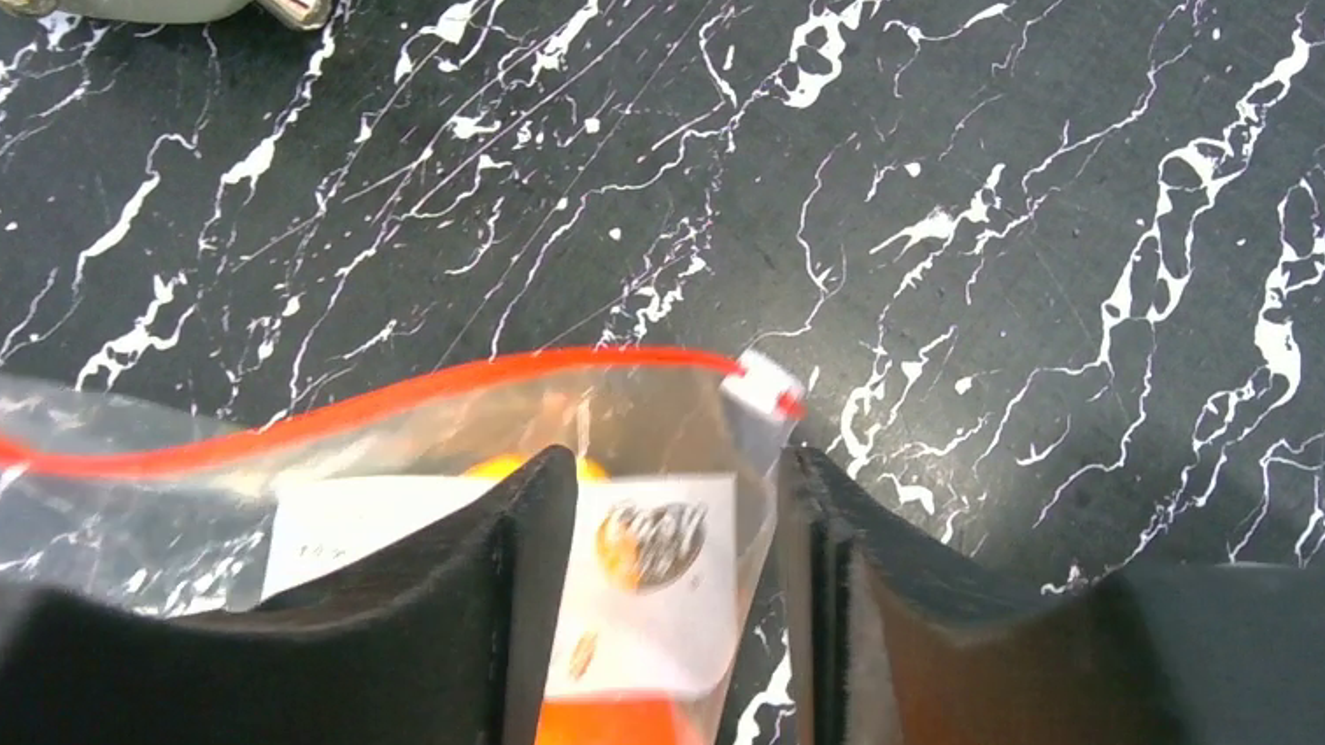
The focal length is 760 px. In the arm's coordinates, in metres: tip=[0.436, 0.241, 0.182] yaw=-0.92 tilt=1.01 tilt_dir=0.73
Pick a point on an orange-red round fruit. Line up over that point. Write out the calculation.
Orange-red round fruit: at (610, 742)
Where the gripper would land: (736, 464)
Error right in the picture ≈ -0.025 m
Error up in the picture ≈ -0.070 m
Picture right, in the arm's axes = (cos(yaw), sin(yaw)) = (cos(-0.92), sin(-0.92)) = (0.606, -0.796)
Picture up, in the arm's axes = (-sin(yaw), cos(yaw)) = (0.796, 0.606)
Move = error right × picture right + error up × picture up = -0.025 × (0.606, -0.796) + (-0.070) × (0.796, 0.606) = (-0.071, -0.023) m
New position = tip + move = (0.436, 0.241) + (-0.071, -0.023) = (0.365, 0.218) m
Length of the move = √((-0.071)² + (-0.023)²) = 0.075 m
Lined up before the move (within 0.02 m)? 0.075 ≥ 0.02, so no
